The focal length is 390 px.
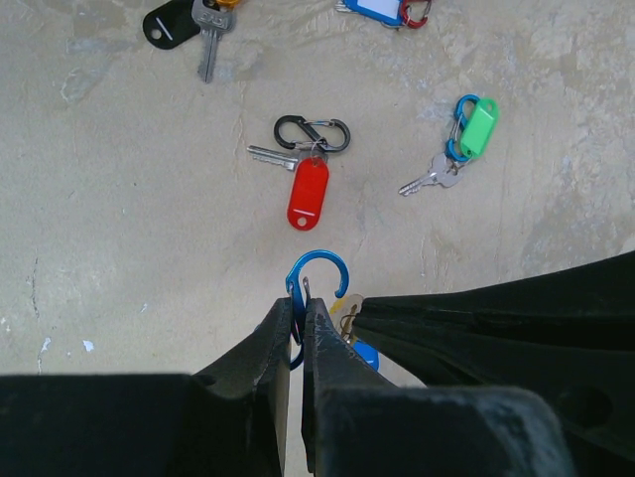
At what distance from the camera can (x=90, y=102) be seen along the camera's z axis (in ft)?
0.728

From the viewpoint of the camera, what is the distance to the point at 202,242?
0.242 m

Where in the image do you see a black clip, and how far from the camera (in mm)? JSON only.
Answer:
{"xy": [319, 135], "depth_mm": 254}

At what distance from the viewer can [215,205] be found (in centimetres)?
24.4

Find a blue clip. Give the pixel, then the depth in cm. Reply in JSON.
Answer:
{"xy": [464, 100], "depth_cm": 28.5}

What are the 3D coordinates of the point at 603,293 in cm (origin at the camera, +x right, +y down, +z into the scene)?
(6.0, 1.1, 8.2)

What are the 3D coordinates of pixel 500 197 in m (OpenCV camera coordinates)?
(0.141, -0.035, 0.303)

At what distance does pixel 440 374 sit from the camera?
0.115 metres

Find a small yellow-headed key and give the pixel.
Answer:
[347, 305]

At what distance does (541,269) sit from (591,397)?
27.9cm

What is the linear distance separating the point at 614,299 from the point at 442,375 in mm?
51

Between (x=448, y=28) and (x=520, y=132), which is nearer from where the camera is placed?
(x=448, y=28)

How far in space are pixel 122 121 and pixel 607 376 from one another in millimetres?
251

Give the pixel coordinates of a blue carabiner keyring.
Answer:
(319,271)

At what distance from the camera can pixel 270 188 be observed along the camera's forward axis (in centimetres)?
25.3

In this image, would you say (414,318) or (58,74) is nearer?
(414,318)

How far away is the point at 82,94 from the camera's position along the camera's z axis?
0.221m

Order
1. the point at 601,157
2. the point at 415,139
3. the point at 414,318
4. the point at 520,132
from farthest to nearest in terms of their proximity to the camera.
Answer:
1. the point at 601,157
2. the point at 520,132
3. the point at 415,139
4. the point at 414,318

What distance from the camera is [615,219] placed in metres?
0.338

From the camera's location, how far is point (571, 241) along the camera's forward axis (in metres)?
0.326

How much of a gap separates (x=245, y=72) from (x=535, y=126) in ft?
0.760
